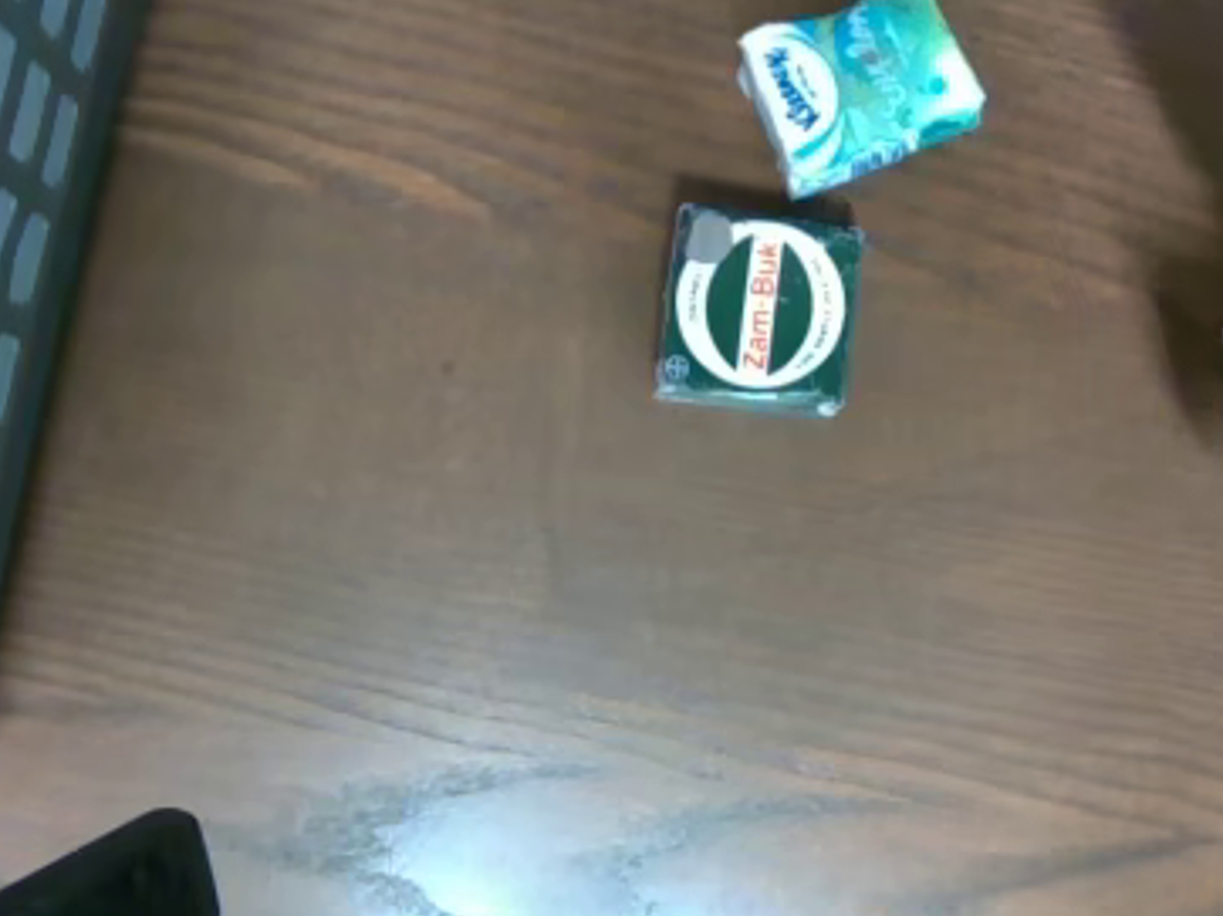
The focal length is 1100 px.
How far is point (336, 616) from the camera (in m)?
0.365
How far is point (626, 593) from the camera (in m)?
0.375
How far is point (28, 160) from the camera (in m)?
0.301
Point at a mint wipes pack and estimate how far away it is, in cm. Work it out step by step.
Location: (856, 79)
Opposite edges: (765, 121), (955, 40)
Apparent span = √((955 − 765)² + (121 − 40)²) = 207 px
Actual span ≈ 6.9 cm
Distance from the camera = focal length × actual span / apparent span = 1100 × 6.9 / 207 = 36.7 cm
